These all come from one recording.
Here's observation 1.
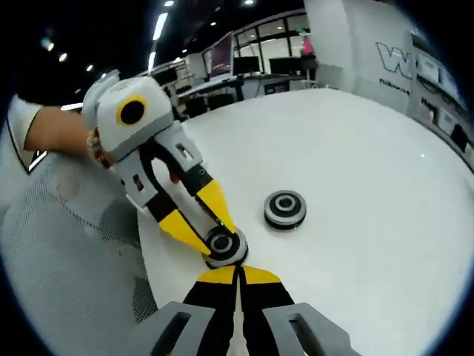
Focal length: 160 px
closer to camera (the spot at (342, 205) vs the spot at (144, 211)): the spot at (342, 205)
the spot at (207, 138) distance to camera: 34.7 centimetres
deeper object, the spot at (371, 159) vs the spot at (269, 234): the spot at (371, 159)
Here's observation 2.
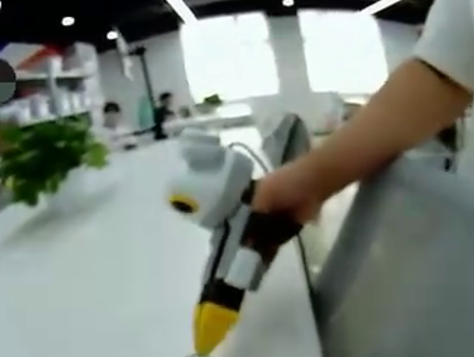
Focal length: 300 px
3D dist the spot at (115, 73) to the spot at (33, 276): 536.6 centimetres
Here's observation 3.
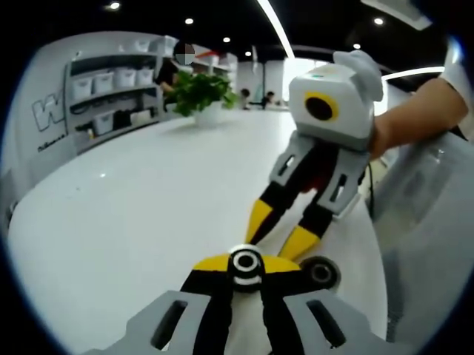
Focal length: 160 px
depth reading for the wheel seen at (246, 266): 11.9 centimetres
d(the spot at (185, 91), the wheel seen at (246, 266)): 73.1 centimetres
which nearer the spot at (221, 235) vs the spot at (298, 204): the spot at (221, 235)
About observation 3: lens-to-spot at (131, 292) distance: 9.1 centimetres
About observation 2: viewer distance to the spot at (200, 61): 515.1 centimetres
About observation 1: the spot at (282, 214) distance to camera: 14.1 centimetres
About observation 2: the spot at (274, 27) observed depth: 498.1 centimetres
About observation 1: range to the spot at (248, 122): 37.6 centimetres
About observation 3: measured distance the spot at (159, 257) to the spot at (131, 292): 5.3 centimetres
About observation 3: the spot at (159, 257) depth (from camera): 13.5 centimetres
